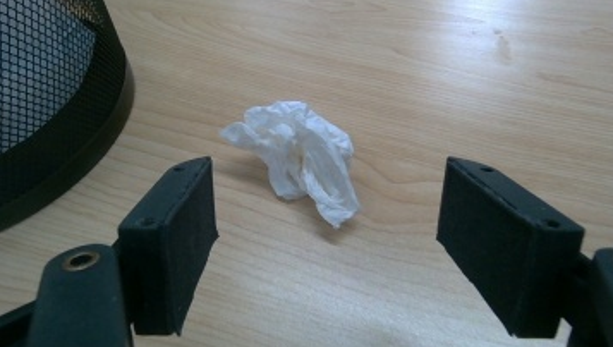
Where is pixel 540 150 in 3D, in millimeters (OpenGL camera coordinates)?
(123, 12, -200)

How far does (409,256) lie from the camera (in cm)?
16.7

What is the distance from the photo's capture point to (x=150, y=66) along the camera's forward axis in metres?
0.259

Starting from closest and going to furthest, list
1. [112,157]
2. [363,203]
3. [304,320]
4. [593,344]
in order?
[593,344], [304,320], [363,203], [112,157]

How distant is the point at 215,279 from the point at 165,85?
144mm

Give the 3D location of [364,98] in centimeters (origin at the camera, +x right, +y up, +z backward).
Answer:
(3.6, 4.6, -22.8)

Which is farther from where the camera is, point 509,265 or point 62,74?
point 62,74

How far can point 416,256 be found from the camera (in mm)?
167

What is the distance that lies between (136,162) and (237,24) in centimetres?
14.1

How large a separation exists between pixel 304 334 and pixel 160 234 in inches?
4.04

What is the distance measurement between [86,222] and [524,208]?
0.623ft

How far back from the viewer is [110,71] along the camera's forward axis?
9.00 inches

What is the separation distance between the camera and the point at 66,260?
6.4cm

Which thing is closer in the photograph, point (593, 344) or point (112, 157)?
point (593, 344)

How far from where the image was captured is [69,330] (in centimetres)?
5.0

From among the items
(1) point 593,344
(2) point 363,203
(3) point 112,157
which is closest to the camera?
(1) point 593,344

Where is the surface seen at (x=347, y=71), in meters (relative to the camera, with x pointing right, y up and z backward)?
(0.027, 0.067, -0.245)

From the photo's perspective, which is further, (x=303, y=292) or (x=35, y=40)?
(x=35, y=40)

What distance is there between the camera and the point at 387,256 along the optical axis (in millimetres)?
168

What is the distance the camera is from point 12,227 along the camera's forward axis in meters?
0.185

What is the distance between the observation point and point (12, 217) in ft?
0.600

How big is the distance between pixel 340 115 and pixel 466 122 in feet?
0.233

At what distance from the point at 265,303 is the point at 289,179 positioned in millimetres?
59
